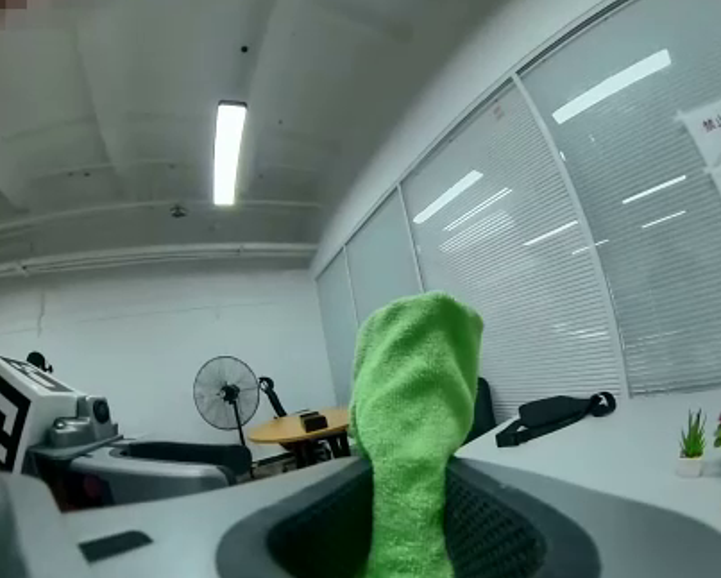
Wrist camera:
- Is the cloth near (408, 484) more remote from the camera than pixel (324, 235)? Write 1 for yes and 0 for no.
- 0
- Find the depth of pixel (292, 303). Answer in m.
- 3.710 m
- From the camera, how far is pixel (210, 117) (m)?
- 2.429 m
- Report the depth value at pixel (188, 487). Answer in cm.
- 11.9 cm
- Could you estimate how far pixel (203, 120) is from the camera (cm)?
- 243.9 cm
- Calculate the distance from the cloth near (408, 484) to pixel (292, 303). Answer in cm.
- 375.5 cm
